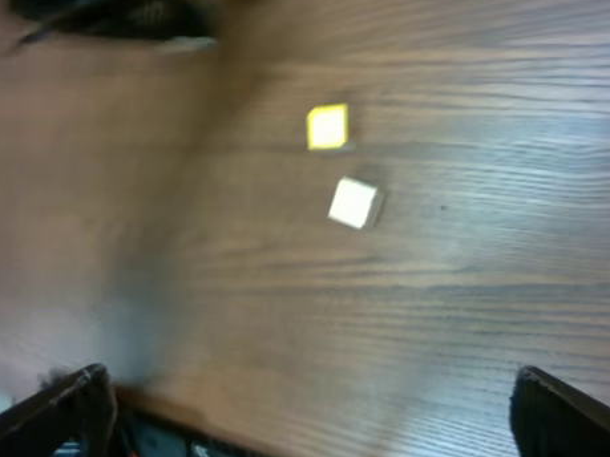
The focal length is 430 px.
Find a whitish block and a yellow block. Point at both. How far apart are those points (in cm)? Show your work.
Whitish block: pixel (356, 205), depth ≈ 32.7 cm
Yellow block: pixel (327, 117), depth ≈ 33.4 cm
Difference across the image ≈ 7.2 cm
Depth difference = 33.4 - 32.7 = 0.7 cm
Distance = √(difference across the image² + depth difference²) = √(7.2² + 0.7²) = 7.2 cm
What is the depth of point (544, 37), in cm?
29.3
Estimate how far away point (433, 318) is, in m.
0.334
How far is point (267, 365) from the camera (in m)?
0.406
